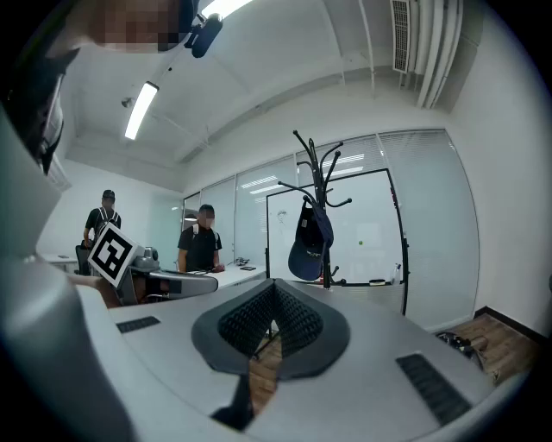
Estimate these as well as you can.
Is point [269, 245] more than 2 m from where the picture was taken?
1) No 2) Yes

1)

What's the depth of point [305, 126] in this frame?
1) 2.90 m 2) 1.02 m 3) 1.72 m 4) 0.60 m

3)

does the camera sit more than 6 m from point [234, 145]
1) Yes 2) No

2)

Next, the distance between point [305, 126] and point [234, 145].
1) 1.51 m 2) 0.82 m 3) 2.76 m 4) 0.45 m

1)

